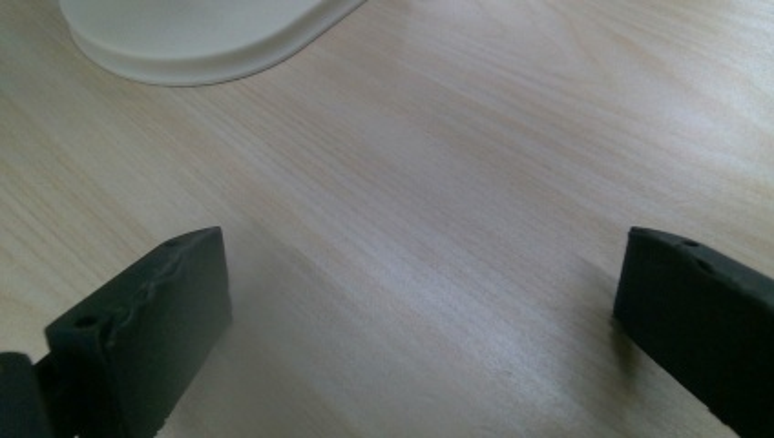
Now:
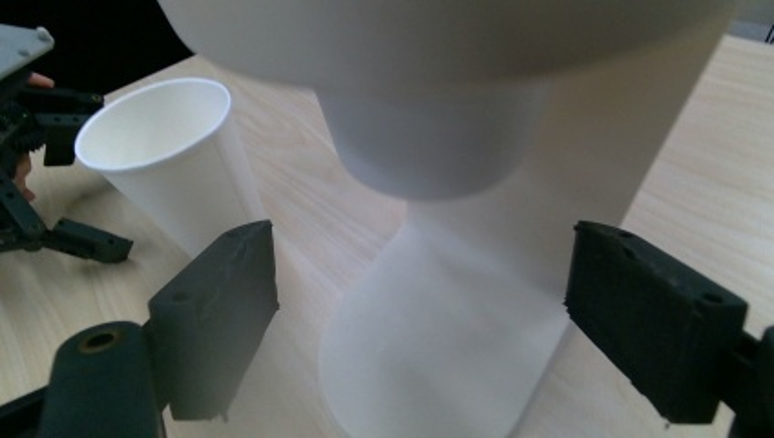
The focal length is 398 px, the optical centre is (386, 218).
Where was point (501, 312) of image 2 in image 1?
out of view
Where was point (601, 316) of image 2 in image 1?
on the gripper
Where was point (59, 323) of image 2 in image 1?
out of view
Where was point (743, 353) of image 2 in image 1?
on the gripper
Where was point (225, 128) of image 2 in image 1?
out of view
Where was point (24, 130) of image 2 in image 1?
out of view
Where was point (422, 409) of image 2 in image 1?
[239, 20]
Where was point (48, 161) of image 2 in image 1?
out of view
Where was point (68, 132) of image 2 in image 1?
out of view
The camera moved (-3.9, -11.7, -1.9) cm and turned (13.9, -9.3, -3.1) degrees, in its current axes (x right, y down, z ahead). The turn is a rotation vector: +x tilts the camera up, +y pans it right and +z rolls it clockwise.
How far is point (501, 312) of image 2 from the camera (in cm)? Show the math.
In image 1: out of view, so can't triangulate
Depth by eye ≈ 19.8 cm
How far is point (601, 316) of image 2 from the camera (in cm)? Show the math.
In image 1: it moves with the camera, so can't triangulate
Depth by eye ≈ 8.5 cm
